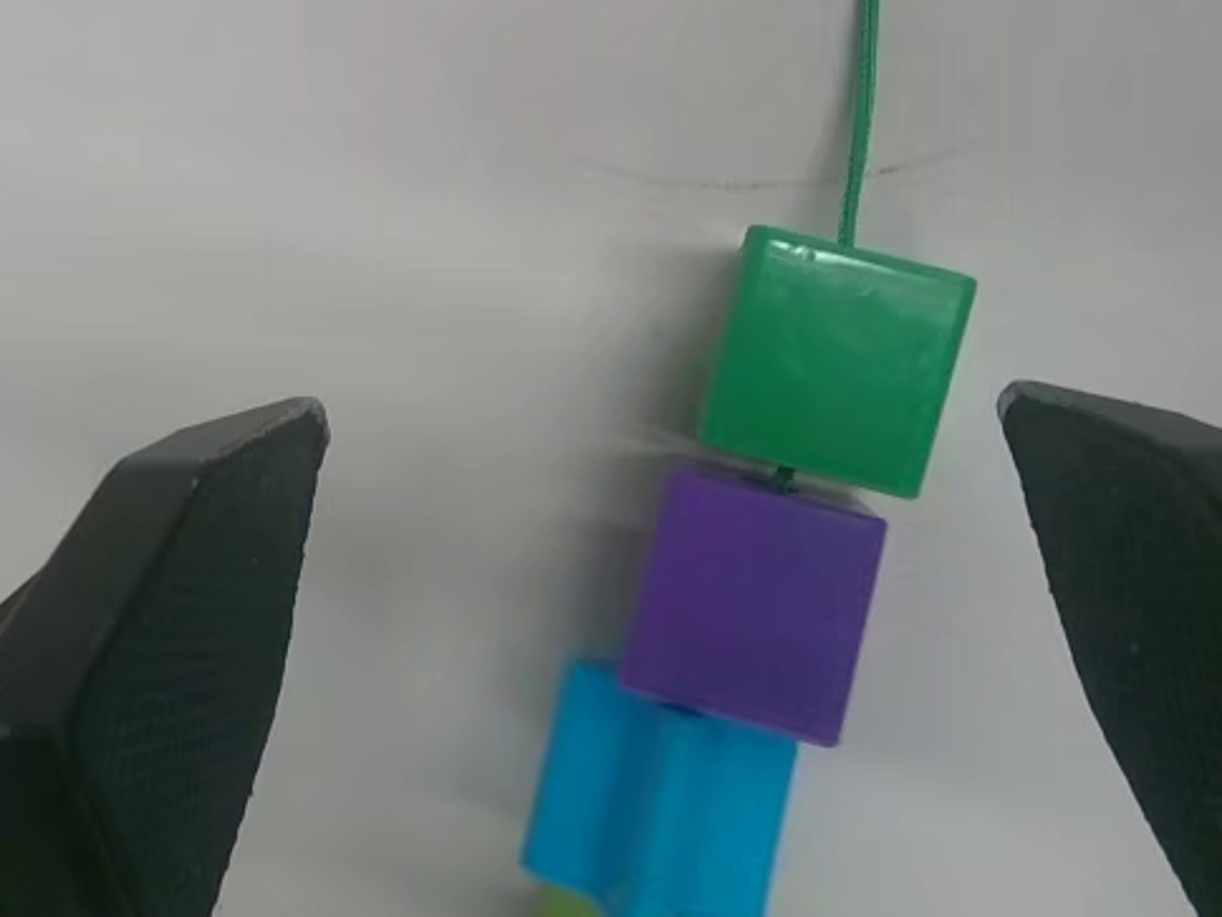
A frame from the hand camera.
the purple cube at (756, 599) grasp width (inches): 1.1
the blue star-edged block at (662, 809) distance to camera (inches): 5.1
